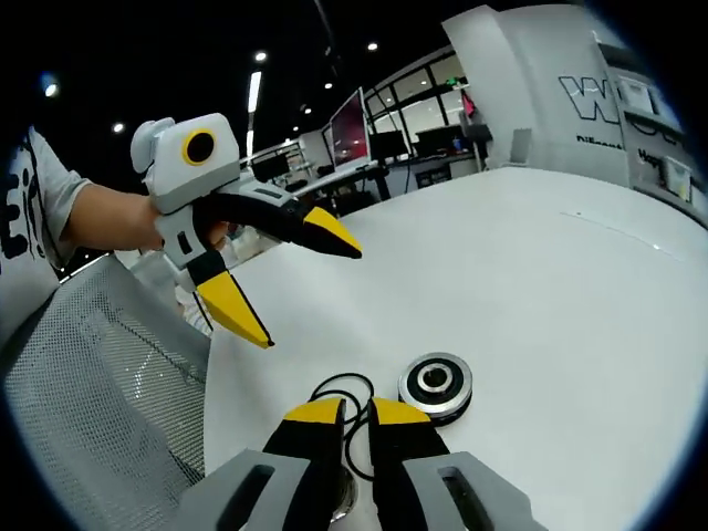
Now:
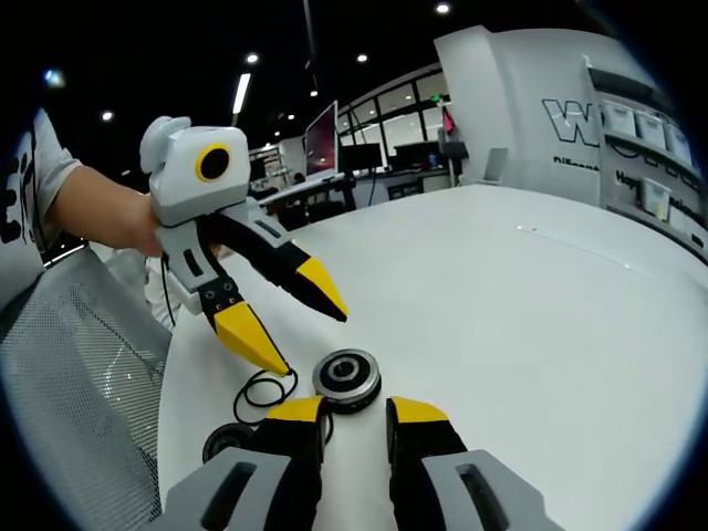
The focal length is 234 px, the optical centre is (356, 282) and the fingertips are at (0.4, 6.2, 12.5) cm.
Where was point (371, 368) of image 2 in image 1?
[462, 375]
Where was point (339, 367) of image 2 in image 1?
[429, 375]
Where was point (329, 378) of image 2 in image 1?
[419, 389]
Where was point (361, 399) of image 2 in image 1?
[456, 410]
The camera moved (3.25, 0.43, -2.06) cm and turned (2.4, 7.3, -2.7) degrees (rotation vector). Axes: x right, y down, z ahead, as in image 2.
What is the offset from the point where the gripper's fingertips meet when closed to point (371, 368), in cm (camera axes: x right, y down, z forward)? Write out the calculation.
In image 1: (462, 375)
Lens distortion: too large to triangulate
Estimated depth: about 13.4 cm
Right of the camera: about 0.9 cm
Down from the camera: about 5.2 cm
From the fingertips = (right, down, depth) - fingertips = (0.9, 5.2, 13.4) - (0.4, 6.2, 12.5) = (0.5, -1.0, 0.9) cm
Between the fingers? maybe
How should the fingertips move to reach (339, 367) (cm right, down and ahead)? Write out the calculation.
In image 1: (429, 375)
Lens distortion: too large to triangulate
Estimated depth: about 13.8 cm
Right of the camera: about -1.1 cm
Down from the camera: about 5.3 cm
From the fingertips = (right, down, depth) - fingertips = (-1.1, 5.3, 13.8) - (0.4, 6.2, 12.5) = (-1.5, -0.9, 1.3) cm
Between the fingers? maybe
